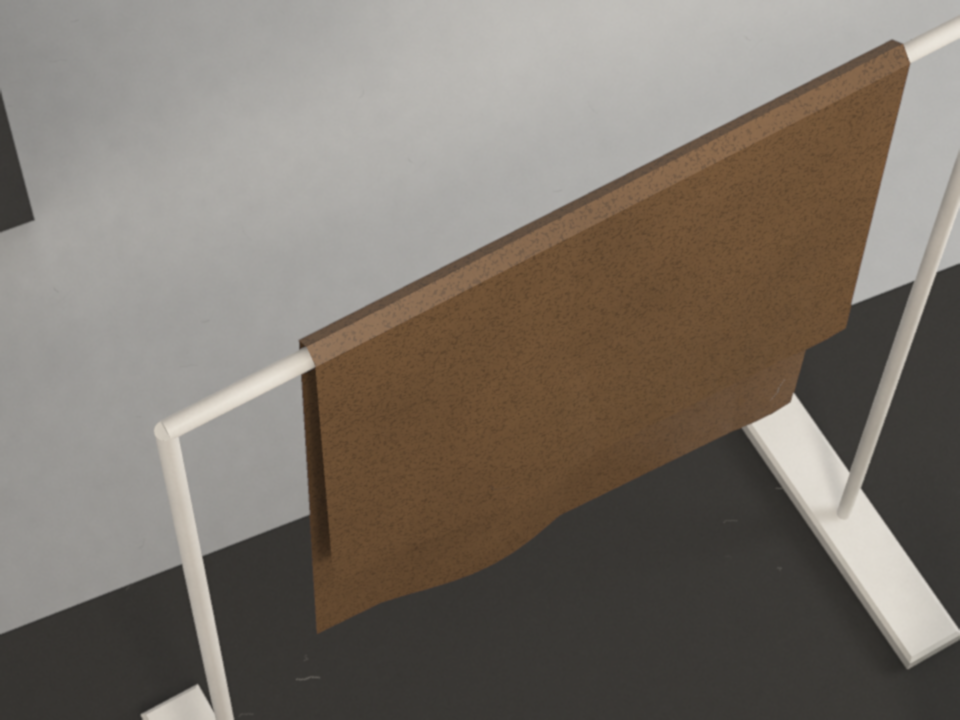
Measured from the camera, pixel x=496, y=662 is 1.33 meters away.
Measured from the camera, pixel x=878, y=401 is 1.23 meters away.
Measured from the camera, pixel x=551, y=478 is 1.05 meters away.
